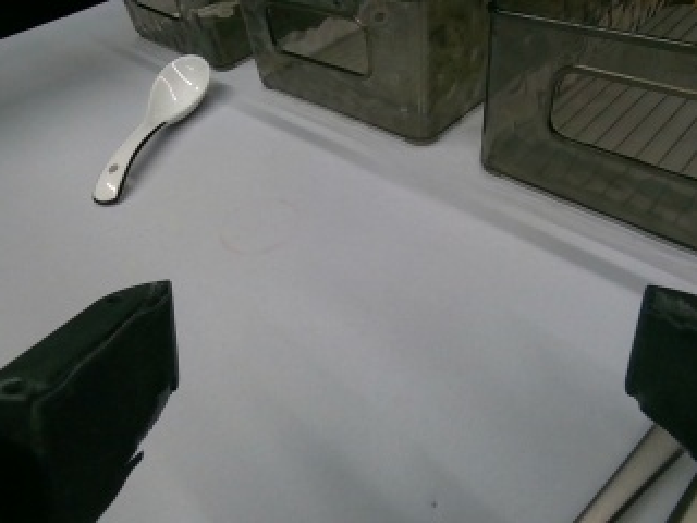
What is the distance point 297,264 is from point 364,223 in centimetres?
3.8

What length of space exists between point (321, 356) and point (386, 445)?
0.04m

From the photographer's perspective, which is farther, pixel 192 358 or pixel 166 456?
pixel 192 358

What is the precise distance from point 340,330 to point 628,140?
0.579ft

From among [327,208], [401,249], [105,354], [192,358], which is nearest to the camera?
[105,354]

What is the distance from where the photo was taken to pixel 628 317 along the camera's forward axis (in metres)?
0.17

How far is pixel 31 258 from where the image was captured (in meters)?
0.24

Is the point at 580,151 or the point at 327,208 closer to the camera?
the point at 580,151

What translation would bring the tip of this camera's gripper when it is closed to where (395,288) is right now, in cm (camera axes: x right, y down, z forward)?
(0.9, 0.5, 8.0)

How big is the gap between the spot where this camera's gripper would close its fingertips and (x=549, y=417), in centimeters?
7.7

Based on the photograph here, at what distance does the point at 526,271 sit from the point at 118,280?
18.0 centimetres

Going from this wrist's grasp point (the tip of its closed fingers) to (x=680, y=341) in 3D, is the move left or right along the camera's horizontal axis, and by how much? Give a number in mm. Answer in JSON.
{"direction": "right", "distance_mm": 41}

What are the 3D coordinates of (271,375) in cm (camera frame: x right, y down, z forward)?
(-2.8, 4.2, 17.3)

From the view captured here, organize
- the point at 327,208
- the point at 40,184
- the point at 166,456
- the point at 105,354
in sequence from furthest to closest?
1. the point at 40,184
2. the point at 327,208
3. the point at 166,456
4. the point at 105,354

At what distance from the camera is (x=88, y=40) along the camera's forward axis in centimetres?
45.8

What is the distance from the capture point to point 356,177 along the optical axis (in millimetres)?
246

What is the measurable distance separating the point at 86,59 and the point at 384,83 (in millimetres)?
320

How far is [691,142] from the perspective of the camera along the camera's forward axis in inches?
8.97

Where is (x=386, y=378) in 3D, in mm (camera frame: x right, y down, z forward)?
(13, 41, 165)

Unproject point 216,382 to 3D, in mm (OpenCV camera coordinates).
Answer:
(-48, 44, 174)

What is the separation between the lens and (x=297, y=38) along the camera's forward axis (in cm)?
27.8

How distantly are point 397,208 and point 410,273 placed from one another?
4.2 cm

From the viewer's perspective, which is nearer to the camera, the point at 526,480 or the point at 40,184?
the point at 526,480

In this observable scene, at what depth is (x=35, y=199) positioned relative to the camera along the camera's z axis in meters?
0.28

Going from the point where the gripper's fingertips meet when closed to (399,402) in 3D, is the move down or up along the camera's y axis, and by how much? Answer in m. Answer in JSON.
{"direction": "down", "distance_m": 0.041}

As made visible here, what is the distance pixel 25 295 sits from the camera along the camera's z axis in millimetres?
222

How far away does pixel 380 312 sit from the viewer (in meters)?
0.18
